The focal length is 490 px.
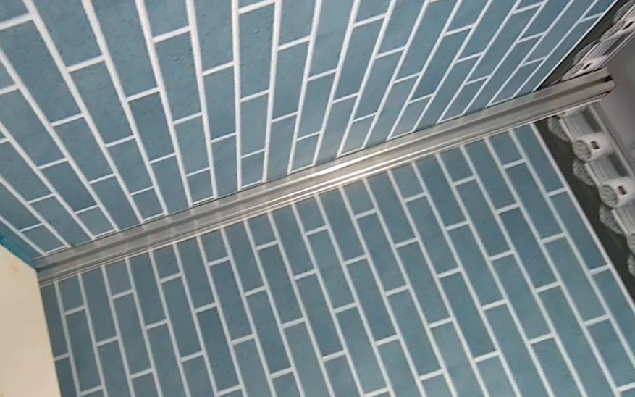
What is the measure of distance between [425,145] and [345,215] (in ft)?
0.533

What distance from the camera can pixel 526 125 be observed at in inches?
35.82

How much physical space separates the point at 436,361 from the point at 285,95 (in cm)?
41.9

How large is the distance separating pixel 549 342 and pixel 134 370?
611 mm

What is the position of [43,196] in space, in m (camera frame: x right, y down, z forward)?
(-0.351, -0.005, 0.572)

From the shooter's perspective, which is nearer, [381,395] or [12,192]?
[12,192]

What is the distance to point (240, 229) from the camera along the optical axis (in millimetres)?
788

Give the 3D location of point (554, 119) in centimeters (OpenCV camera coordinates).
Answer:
(36.1, -10.3, 92.2)

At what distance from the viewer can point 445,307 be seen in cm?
77.6

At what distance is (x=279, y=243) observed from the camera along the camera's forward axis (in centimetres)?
78.6

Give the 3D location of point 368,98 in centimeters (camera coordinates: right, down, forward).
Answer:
(5.7, -11.3, 69.8)

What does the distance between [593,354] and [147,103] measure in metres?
0.694

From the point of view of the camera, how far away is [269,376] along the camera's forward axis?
0.704 meters

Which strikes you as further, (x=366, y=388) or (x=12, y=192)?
(x=366, y=388)

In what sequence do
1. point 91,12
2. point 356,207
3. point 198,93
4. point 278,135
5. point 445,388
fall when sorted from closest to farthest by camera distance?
point 91,12 < point 198,93 < point 278,135 < point 445,388 < point 356,207

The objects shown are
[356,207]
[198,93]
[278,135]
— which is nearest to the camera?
[198,93]

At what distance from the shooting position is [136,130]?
543 millimetres

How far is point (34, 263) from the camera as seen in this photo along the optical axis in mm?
695

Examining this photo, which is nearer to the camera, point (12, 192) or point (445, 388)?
point (12, 192)

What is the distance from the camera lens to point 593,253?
83.6 centimetres

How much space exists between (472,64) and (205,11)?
1.351 feet

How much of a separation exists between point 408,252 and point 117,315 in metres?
0.466

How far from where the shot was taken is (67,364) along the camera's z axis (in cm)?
66.9
